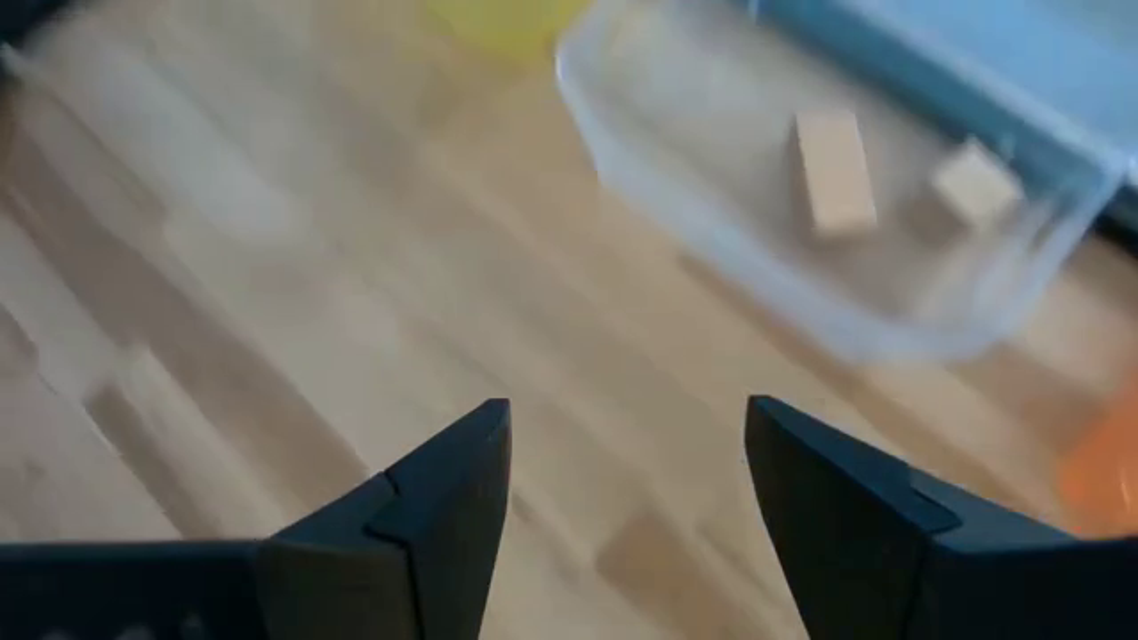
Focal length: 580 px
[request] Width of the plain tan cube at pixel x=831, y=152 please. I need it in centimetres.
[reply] roughly 3.1 cm
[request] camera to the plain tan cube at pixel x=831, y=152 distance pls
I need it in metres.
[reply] roughly 0.280 m
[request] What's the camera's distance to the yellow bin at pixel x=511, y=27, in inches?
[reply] roughly 13.2 in
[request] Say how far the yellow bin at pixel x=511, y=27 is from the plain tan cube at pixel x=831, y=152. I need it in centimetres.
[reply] roughly 19.3 cm
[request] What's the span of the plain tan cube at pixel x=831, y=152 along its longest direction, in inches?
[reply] roughly 2.6 in
